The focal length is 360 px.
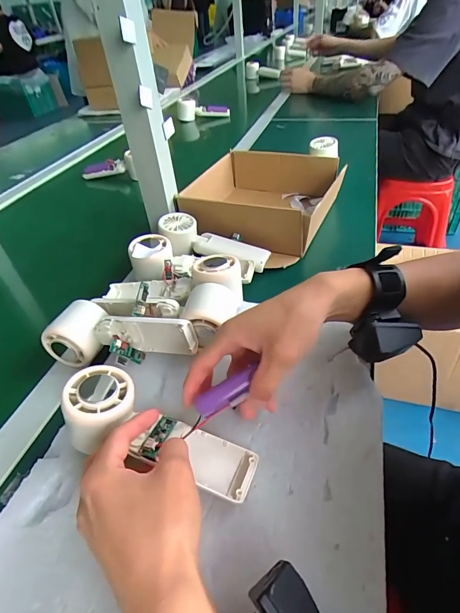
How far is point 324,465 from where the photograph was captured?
0.942 feet

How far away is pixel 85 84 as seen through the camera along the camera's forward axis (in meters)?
1.29

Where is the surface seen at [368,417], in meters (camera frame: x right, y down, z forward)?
(0.120, 0.096, 0.313)

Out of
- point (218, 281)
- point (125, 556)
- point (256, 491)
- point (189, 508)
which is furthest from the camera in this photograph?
point (218, 281)

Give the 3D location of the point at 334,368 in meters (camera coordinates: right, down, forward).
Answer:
(0.104, 0.063, 0.360)

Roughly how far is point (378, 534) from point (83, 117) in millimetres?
1488

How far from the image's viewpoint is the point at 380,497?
0.27 meters

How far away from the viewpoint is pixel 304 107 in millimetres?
1111

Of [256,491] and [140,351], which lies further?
[140,351]

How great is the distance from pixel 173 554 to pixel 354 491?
14.9cm

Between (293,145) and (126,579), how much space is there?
1.10m

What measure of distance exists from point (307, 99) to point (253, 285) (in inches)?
37.76

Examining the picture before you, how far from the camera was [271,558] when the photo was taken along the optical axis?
0.24 metres

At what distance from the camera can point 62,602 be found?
235 mm

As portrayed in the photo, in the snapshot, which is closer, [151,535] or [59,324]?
[151,535]

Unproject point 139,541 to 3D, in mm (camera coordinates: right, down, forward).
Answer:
(-48, 127, 193)

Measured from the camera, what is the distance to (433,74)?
102.2 cm

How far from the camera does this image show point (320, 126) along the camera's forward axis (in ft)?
3.38

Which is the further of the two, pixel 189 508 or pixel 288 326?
pixel 288 326

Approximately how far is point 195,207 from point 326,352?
0.28 metres

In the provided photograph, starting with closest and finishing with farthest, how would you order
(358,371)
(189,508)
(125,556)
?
1. (125,556)
2. (189,508)
3. (358,371)

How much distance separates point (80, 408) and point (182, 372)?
0.12m

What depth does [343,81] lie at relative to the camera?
1126mm
